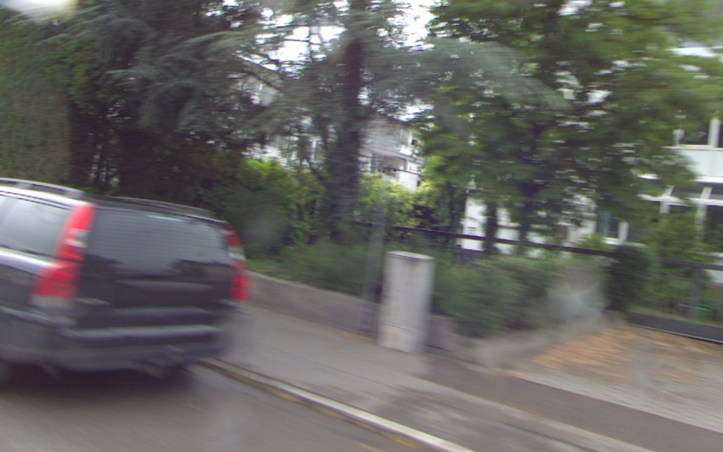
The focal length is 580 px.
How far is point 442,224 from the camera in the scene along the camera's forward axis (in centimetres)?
2344

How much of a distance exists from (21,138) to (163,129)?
274 cm

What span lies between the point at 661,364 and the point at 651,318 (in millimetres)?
3499

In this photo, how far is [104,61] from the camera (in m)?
10.0

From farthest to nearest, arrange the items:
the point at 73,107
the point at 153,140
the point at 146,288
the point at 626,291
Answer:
the point at 153,140
the point at 73,107
the point at 626,291
the point at 146,288

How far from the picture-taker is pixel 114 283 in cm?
433

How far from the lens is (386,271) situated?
7.27 meters

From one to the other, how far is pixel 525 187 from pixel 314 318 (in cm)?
476

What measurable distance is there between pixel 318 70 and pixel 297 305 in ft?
9.94

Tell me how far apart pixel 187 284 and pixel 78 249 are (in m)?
0.80

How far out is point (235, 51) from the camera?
6069mm

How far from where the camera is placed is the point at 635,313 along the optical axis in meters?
11.6

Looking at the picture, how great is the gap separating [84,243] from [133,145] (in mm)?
8872

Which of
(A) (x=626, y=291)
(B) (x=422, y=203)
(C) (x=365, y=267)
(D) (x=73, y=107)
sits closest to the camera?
(C) (x=365, y=267)

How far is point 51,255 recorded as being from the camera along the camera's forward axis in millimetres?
4220

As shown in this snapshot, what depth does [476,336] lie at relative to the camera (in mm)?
6414

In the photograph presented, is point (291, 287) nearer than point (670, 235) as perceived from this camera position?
Yes

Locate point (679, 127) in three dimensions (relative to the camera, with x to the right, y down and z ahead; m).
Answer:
(4.86, -1.46, 8.35)

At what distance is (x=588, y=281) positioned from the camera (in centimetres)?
873

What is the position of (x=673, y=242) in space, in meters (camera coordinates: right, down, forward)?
(7.77, 0.39, 13.59)

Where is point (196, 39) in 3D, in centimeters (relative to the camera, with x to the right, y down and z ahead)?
(-148, -165, 567)

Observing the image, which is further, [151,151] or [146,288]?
[151,151]
